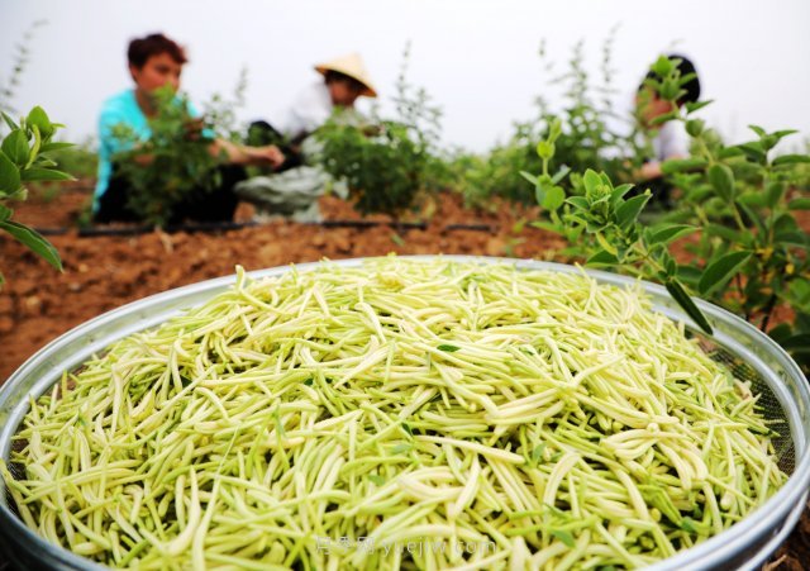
1. Is the person in blue shirt near <137, 115> farther from the camera than the crouching person near <167, 151>, or is it the other way around?
the person in blue shirt
2. Measure longest side of the person in blue shirt near <137, 115>.
99 centimeters
3. Looking at this photo, what's the depth of the straw hat near <351, 71>?
416 centimeters
4. How far off is the person wearing straw hat near <300, 144> from whoever took this picture?
439 centimeters
